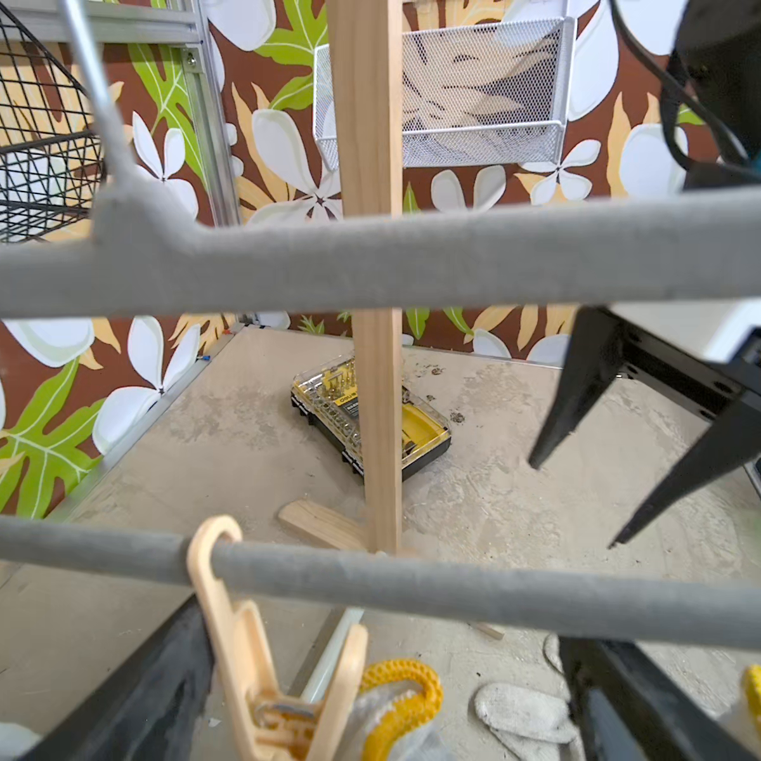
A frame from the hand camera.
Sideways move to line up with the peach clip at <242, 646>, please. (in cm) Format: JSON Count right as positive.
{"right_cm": -3.0}
